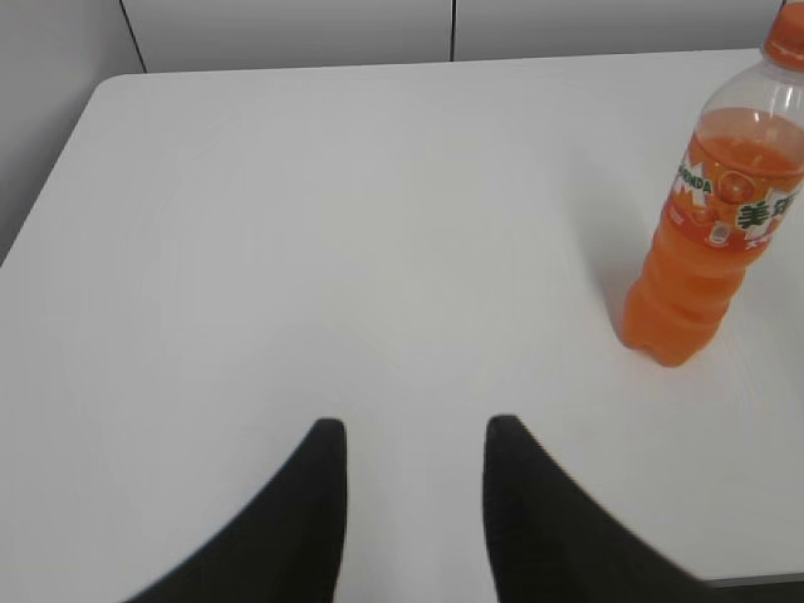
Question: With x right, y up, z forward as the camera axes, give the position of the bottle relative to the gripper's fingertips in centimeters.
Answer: (16.4, 8.2, 19.3)

